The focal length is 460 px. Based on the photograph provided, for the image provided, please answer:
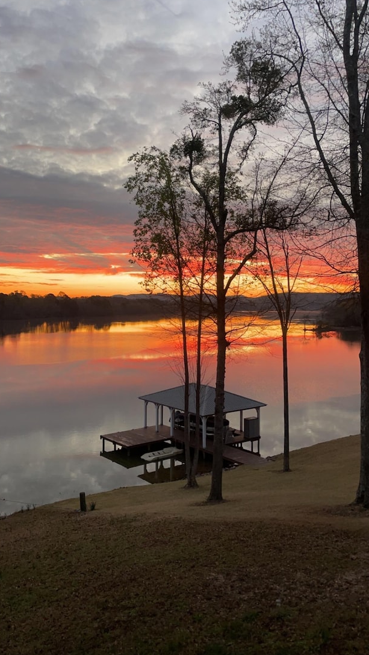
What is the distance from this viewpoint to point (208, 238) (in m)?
14.9

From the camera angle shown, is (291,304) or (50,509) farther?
(291,304)

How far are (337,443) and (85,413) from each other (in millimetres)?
20798

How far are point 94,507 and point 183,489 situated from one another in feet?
13.5

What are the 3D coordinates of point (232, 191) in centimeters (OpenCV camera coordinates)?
(143, -404, 1370)

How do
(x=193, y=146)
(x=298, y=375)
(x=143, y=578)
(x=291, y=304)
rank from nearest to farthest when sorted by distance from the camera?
1. (x=143, y=578)
2. (x=193, y=146)
3. (x=291, y=304)
4. (x=298, y=375)

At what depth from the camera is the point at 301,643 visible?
14.9 feet

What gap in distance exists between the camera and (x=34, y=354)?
70311 mm

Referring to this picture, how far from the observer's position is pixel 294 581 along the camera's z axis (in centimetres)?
594

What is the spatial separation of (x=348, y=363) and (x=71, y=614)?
61.4 m

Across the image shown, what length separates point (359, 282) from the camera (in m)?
9.58

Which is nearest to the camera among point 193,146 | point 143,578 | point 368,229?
point 143,578

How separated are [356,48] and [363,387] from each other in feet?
22.9

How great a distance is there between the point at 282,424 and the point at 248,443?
9.68ft

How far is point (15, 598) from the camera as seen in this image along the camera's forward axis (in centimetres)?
654

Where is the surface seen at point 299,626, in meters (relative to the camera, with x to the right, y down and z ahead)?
(1.22, 3.18, 4.84)

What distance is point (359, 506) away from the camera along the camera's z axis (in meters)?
9.57

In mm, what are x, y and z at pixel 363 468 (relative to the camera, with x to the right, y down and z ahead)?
(3767, 2975, 9628)

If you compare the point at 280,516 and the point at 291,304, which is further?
the point at 291,304

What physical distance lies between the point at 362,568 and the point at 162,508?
729 centimetres

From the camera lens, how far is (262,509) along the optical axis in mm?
10711

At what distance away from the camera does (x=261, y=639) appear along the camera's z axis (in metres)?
4.69

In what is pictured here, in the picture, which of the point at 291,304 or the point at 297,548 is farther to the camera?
the point at 291,304
